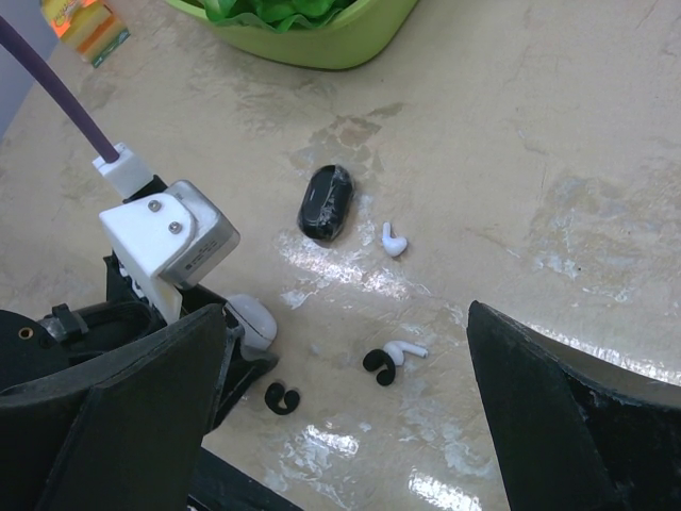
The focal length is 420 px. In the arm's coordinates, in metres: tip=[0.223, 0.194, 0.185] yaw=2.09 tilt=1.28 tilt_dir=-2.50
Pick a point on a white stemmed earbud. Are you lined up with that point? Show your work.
White stemmed earbud: at (396, 245)
Spot straight below the gripper: (431, 370)
Gap right in the image ≈ -0.018 m
Gap up in the image ≈ 0.093 m
Image right, in the arm's axes = (cos(yaw), sin(yaw)) = (cos(2.09), sin(2.09)) = (-0.496, 0.868)
Image up, in the arm's axes = (-sin(yaw), cos(yaw)) = (-0.868, -0.496)
Move = gap right · image right + gap up · image up = -0.018 · (-0.496, 0.868) + 0.093 · (-0.868, -0.496) = (-0.072, -0.062) m
New position = tip + move = (0.223, 0.194) + (-0.072, -0.062) = (0.151, 0.132) m
Distance to move = √((-0.072)² + (-0.062)²) = 0.095 m
Lined up (within 0.02 m)? 0.095 ≥ 0.02, so no
